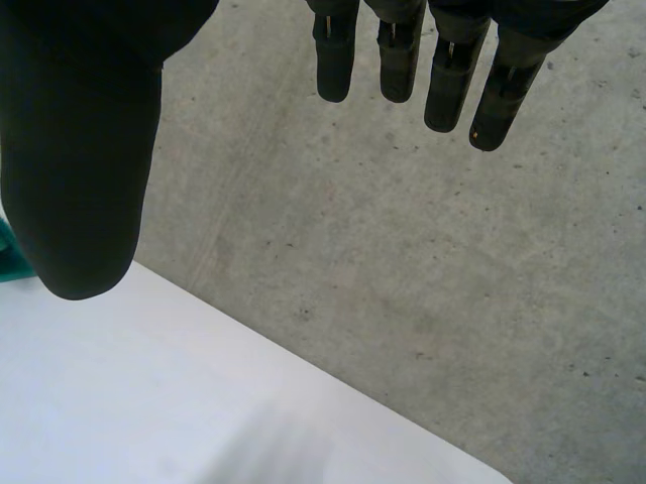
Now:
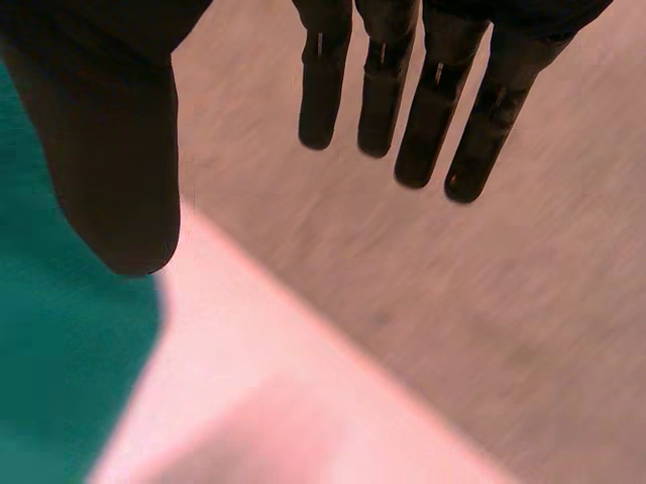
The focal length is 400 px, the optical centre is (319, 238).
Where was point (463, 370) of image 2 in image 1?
[380, 346]
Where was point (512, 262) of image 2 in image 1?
[405, 247]
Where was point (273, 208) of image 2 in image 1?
[186, 228]
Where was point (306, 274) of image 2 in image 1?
[228, 286]
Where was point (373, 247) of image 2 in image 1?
[286, 251]
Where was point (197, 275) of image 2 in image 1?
[119, 306]
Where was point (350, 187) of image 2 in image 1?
[257, 199]
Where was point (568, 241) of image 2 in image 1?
[446, 222]
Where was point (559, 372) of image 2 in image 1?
[455, 332]
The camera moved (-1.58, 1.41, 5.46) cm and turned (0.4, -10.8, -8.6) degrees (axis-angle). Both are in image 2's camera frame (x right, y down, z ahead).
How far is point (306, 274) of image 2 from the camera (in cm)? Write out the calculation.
Match in image 1: (228, 286)
Lens distortion: small
Without the rotation = (228, 286) rotated by (-0.4, 10.8, 8.6) degrees = (298, 279)
Disparity in x = 298 - 306 = -8 px, too small to triangulate
Depth ≈ 67.9 cm
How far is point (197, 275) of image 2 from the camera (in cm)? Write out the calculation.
Match in image 1: (119, 306)
Lens distortion: small
Without the rotation = (119, 306) rotated by (-0.4, 10.8, 8.6) degrees = (198, 281)
Disparity in y = 281 - 275 = 6 px, too small to triangulate
Depth ≈ 57.1 cm
